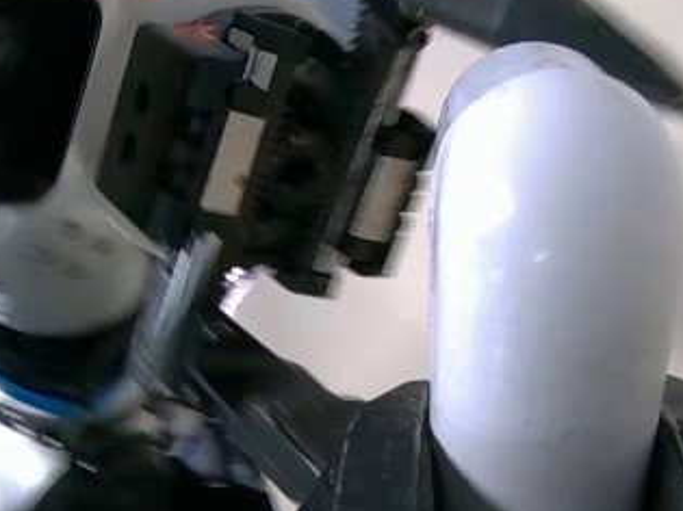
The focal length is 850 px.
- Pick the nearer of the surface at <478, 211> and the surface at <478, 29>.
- the surface at <478, 211>
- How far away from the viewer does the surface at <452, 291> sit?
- 0.073m
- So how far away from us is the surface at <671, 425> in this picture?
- 0.073m
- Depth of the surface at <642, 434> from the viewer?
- 0.071m
